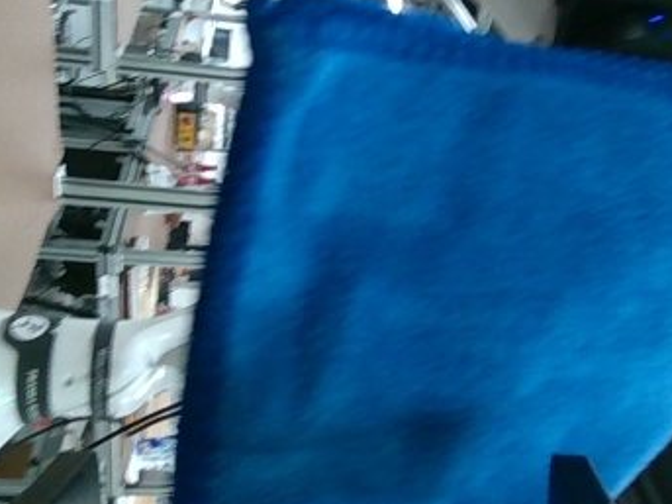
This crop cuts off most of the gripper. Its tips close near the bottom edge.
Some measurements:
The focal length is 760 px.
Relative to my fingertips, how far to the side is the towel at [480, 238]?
Compared with the fingertips, the towel at [480, 238] sits off to the side by 3.1 centimeters right.
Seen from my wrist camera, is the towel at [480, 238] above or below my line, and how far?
In the end effector frame, the vertical misalignment between the approach axis and the towel at [480, 238] is 5.9 centimeters up.
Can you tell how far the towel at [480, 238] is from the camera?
Along the camera's viewing axis, the towel at [480, 238] is 14.4 centimeters out.
